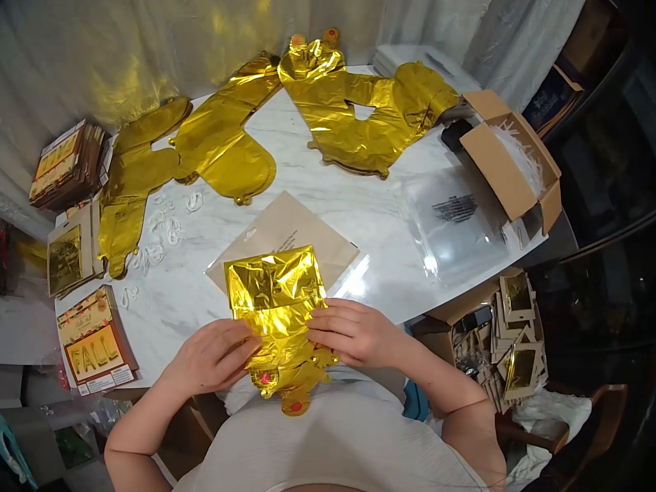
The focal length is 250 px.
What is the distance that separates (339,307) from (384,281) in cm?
9.7

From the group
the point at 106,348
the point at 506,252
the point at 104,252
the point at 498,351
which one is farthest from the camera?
the point at 498,351

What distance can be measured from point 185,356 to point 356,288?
27.0 centimetres

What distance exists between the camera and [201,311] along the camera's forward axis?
356 millimetres

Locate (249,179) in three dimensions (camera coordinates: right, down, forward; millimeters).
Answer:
(-138, -118, 422)

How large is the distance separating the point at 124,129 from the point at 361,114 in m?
0.59

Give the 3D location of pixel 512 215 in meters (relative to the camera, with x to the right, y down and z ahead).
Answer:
(0.358, -0.055, 0.387)

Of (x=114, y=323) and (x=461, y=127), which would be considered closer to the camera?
(x=114, y=323)

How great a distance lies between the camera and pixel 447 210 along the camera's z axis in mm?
443

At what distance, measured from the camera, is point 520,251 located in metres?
0.44

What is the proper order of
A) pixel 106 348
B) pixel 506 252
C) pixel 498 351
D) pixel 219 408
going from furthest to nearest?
1. pixel 498 351
2. pixel 219 408
3. pixel 506 252
4. pixel 106 348

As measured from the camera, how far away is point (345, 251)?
0.40m

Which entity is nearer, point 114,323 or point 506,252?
point 114,323

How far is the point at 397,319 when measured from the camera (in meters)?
0.38

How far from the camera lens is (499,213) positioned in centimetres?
45.5

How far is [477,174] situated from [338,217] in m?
0.34

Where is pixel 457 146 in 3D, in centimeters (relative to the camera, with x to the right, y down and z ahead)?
(30.0, -22.2, 48.7)

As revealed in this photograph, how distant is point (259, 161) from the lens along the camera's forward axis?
1.428 ft

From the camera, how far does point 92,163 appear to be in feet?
1.14

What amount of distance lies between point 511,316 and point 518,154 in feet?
1.79

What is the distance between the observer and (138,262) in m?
0.36

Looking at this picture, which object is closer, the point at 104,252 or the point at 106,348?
the point at 106,348

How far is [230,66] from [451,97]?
513 millimetres
